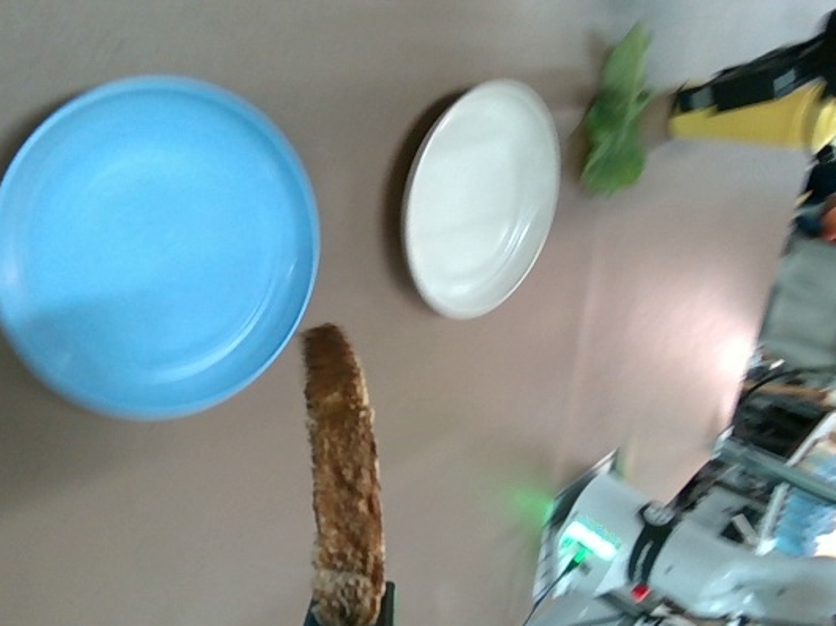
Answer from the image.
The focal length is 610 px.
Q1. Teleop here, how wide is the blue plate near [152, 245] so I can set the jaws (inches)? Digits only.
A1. 7.6

